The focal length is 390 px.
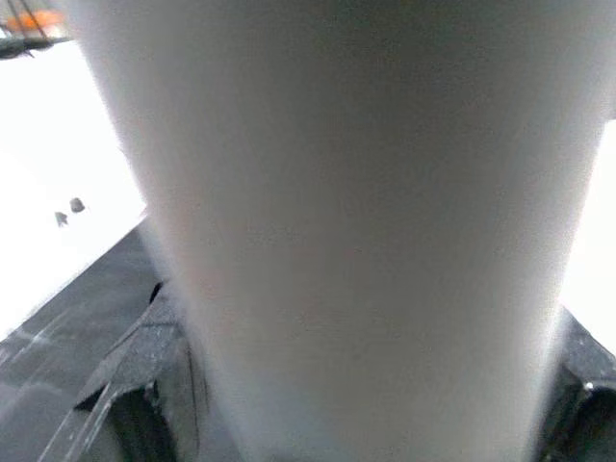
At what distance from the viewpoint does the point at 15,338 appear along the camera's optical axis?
28.2 cm

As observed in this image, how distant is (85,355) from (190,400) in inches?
9.27

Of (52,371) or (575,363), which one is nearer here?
(575,363)

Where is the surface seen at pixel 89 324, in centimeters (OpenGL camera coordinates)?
(-15.8, -7.1, -28.1)

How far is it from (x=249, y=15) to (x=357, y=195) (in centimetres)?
2.0

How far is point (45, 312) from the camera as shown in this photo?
0.30 meters

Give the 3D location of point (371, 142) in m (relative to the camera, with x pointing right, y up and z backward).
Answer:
(0.006, 0.008, -0.039)

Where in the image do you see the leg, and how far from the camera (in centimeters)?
(346,220), 4.2 centimeters

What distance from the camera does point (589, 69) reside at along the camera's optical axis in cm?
3.8

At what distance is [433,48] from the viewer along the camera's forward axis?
0.113 ft

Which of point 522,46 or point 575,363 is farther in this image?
point 575,363

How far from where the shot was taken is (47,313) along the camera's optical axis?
0.30m

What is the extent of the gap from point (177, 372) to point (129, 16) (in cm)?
5.0

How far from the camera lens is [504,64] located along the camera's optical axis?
0.119 ft

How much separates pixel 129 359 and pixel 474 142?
0.06 m

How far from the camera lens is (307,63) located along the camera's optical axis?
37mm

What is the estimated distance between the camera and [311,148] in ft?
0.13

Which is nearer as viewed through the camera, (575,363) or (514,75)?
(514,75)
